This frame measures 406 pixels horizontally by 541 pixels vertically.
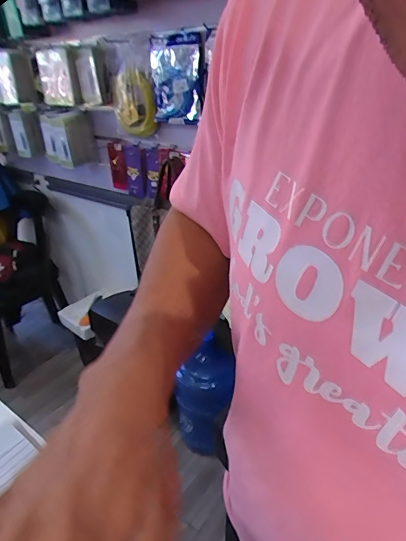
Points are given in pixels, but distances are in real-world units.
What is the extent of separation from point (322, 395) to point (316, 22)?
186mm

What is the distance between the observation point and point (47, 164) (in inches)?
62.46

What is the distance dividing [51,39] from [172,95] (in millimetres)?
577

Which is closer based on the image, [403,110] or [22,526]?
[403,110]

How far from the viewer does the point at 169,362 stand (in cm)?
27.2

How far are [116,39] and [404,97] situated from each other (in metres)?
1.194

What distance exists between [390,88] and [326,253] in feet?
0.233

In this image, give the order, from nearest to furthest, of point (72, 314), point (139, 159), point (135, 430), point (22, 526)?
point (22, 526) < point (135, 430) < point (139, 159) < point (72, 314)

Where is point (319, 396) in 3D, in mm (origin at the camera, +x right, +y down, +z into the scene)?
(59, 63, 196)

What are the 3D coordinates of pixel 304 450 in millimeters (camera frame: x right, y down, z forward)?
(56, 99, 215)

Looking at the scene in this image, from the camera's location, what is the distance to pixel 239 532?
1.086ft

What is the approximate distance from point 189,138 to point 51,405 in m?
1.256

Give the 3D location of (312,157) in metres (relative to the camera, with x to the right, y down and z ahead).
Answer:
(0.052, -0.054, 0.184)

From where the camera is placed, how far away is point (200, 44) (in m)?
0.992

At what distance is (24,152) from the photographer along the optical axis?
1.604 metres

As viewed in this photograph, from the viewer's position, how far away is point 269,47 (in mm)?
214

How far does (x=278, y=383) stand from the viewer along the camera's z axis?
21.9cm

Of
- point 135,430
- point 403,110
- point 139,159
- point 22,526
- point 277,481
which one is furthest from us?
point 139,159

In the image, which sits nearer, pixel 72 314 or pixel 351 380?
pixel 351 380

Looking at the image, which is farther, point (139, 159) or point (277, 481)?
point (139, 159)

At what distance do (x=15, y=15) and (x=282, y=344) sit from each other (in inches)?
64.10

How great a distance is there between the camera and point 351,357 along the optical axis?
175mm

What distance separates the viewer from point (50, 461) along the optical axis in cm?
20.9
